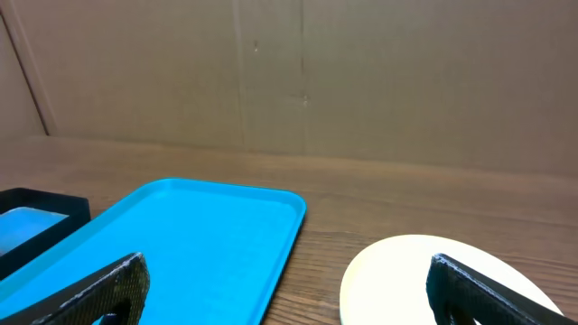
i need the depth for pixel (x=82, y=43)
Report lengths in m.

Its depth is about 0.73 metres.

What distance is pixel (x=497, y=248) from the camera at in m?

Pixel (x=497, y=248) sits about 0.36 metres away.

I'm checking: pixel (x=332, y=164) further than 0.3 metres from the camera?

yes

